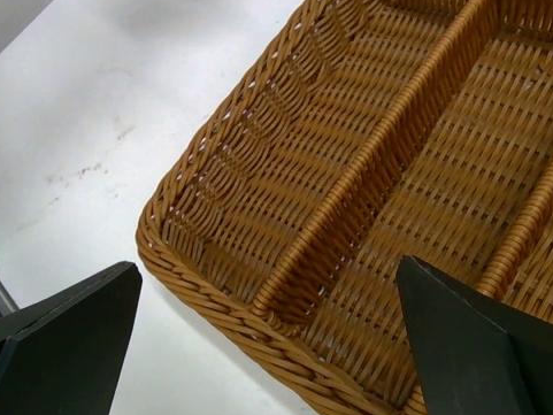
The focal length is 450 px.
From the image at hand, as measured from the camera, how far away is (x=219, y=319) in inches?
8.93

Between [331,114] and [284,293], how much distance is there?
5.87 inches

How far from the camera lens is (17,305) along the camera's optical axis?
365mm

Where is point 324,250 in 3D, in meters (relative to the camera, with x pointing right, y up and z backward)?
(0.026, -0.023, -0.247)

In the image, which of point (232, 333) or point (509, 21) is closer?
point (232, 333)

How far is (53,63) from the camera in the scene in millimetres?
510

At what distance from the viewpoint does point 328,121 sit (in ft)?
1.073

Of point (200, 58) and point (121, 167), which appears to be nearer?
point (121, 167)

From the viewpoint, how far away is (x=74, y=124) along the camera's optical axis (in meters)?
0.444

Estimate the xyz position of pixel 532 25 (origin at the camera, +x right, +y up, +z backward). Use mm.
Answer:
(166, 118, -288)

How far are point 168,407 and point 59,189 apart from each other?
232 millimetres

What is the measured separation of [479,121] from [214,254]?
0.193 meters

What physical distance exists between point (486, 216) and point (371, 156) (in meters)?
0.079

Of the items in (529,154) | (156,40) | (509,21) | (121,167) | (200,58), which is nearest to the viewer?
(529,154)

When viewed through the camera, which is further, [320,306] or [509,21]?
[509,21]

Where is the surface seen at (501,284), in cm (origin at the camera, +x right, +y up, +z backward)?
(9.9, -3.4, -19.7)

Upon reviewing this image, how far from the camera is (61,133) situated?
446mm

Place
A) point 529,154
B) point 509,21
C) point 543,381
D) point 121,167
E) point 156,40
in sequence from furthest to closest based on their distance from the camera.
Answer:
point 156,40 > point 121,167 > point 509,21 > point 529,154 > point 543,381

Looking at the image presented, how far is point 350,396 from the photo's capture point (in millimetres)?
192

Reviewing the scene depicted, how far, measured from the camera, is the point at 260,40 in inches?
15.78

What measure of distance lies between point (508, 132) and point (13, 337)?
279 millimetres

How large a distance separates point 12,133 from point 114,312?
1.425 feet

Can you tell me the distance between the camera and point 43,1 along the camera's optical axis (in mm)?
627
